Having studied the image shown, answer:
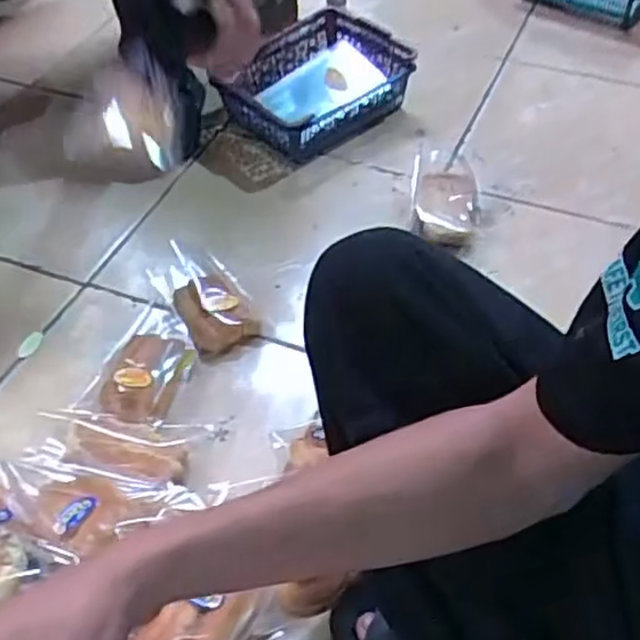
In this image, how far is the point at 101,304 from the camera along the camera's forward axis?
3.449 ft

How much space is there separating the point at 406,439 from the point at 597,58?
1299 millimetres

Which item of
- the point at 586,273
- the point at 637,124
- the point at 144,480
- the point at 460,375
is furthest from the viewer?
the point at 637,124

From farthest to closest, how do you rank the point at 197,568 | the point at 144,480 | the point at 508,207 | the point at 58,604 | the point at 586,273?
the point at 508,207 > the point at 586,273 > the point at 144,480 > the point at 197,568 > the point at 58,604

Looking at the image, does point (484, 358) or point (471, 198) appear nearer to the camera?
point (484, 358)

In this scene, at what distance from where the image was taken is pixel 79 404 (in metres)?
0.918

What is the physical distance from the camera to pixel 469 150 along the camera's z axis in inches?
48.73

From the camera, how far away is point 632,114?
130.2cm

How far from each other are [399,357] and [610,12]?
1.395 meters

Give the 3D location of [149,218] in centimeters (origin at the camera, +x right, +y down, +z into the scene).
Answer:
(-25.9, -15.2, 113.9)

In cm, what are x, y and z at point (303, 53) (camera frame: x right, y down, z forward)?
(-2.8, -49.1, 138.8)

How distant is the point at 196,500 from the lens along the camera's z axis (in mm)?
782

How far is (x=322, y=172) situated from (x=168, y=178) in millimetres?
252

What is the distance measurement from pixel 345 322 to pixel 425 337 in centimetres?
5.4

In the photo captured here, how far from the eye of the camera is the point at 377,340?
46.8 cm

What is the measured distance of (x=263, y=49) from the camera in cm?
137.6

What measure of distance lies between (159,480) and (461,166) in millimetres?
712

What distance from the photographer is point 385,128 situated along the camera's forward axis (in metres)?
1.301

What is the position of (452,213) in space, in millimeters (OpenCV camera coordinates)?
(208, -166, 1132)

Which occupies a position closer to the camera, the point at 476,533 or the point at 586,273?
the point at 476,533

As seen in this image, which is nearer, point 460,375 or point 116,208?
point 460,375

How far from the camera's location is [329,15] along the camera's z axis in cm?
134.6

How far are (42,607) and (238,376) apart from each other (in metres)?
0.613
